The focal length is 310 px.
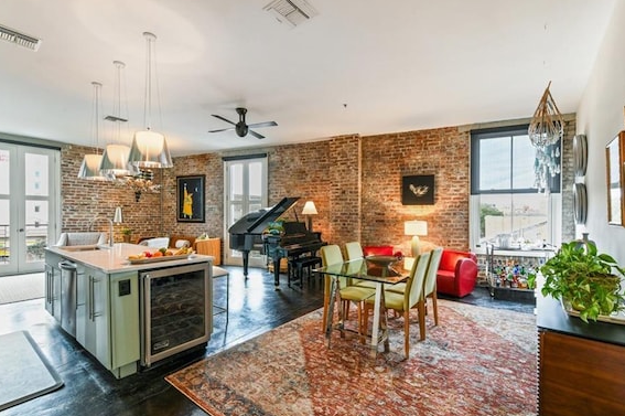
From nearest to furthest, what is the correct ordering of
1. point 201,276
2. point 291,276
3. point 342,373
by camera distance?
point 342,373, point 201,276, point 291,276

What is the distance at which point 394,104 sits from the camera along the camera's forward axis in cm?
477

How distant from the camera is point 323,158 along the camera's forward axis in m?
7.40

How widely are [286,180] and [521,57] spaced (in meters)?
5.53

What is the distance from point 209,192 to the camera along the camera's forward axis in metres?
9.08

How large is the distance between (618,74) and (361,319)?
312cm

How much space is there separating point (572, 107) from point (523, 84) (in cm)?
162

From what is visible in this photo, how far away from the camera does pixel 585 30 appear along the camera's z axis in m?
2.78

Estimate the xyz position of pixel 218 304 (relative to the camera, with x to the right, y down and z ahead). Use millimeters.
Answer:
(-1427, 1474, 4725)

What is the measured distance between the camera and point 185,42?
307 cm

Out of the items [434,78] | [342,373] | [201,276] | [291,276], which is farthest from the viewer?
[291,276]

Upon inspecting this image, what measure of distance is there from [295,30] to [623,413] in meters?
3.53

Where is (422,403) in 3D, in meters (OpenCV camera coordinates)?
(0.82, 1.45, 2.22)

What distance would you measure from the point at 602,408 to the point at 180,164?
10149 millimetres

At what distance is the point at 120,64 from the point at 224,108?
166cm

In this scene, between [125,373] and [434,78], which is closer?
[125,373]

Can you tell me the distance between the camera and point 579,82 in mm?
3869

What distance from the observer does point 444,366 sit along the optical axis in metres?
2.74

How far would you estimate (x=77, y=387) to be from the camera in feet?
8.25

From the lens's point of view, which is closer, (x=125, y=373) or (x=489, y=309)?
(x=125, y=373)

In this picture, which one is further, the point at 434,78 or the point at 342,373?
the point at 434,78

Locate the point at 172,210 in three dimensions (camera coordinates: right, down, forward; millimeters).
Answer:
(-4325, 82, 9708)

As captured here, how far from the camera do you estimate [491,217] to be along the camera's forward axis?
224 inches
